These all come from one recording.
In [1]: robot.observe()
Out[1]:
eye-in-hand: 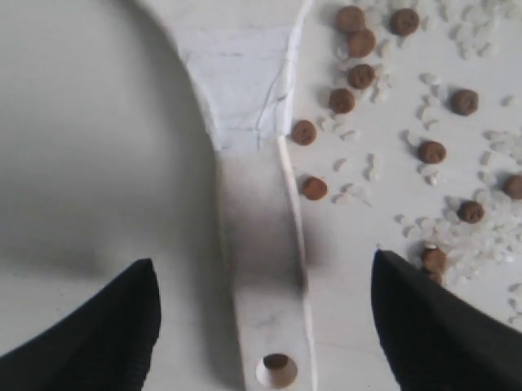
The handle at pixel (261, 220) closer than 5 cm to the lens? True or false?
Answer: false
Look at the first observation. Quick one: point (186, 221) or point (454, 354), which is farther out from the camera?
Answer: point (186, 221)
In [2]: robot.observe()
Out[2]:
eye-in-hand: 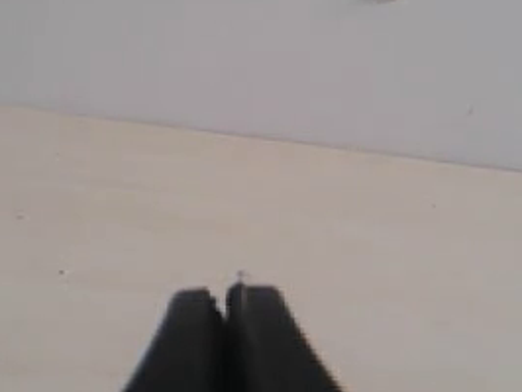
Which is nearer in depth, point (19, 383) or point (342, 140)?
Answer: point (19, 383)
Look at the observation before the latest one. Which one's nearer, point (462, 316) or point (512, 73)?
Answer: point (462, 316)
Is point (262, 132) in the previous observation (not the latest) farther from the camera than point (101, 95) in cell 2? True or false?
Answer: false
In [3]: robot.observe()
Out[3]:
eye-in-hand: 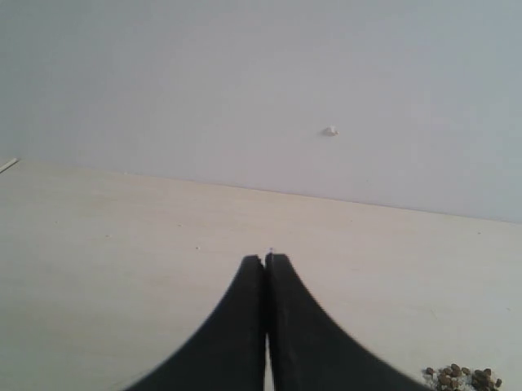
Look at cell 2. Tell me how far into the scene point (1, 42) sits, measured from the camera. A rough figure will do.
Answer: 64 cm
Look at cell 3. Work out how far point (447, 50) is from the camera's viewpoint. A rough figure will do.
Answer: 58 cm
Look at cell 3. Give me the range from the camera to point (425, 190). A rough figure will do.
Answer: 69 cm
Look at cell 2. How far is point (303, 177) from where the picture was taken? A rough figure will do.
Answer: 66 cm
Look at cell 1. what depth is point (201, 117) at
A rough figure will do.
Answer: 12 cm
